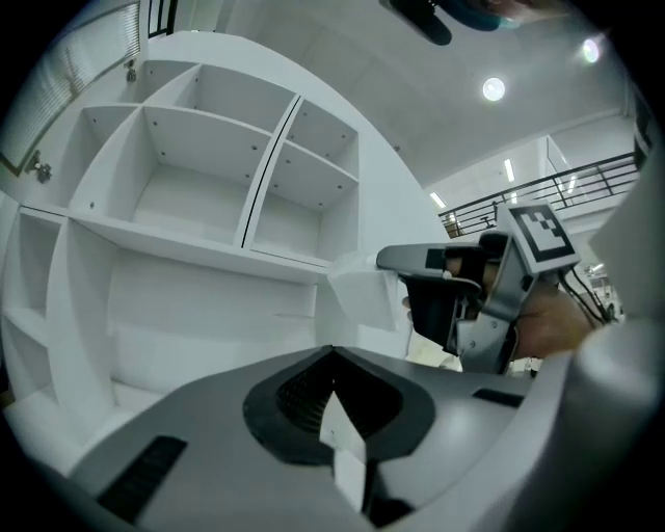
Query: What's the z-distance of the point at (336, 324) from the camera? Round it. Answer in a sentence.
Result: Looking through the camera, the point at (336, 324) is about 50 cm away.
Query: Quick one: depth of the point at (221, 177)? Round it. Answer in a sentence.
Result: From the look of it, the point at (221, 177) is 44 cm from the camera.
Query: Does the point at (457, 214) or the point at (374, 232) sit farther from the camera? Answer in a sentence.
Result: Seen from the camera, of the point at (457, 214) and the point at (374, 232) the further one is the point at (457, 214).
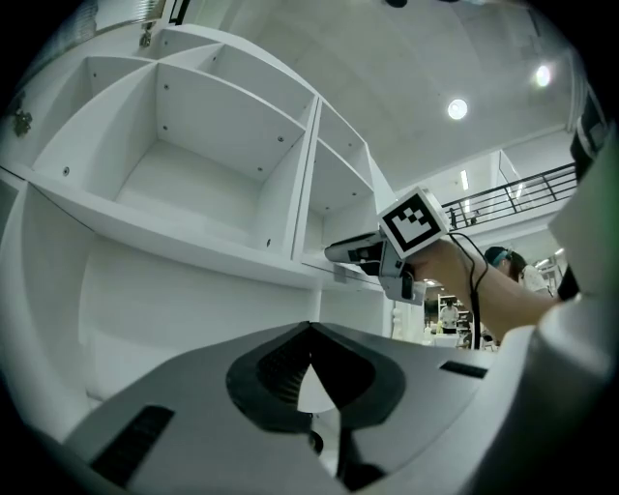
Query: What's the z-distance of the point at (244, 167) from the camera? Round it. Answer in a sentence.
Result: Looking through the camera, the point at (244, 167) is about 40 cm away.
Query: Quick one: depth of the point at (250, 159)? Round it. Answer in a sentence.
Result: From the look of it, the point at (250, 159) is 37 cm from the camera.
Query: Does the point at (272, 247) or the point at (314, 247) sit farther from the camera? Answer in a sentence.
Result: Seen from the camera, of the point at (272, 247) and the point at (314, 247) the further one is the point at (314, 247).
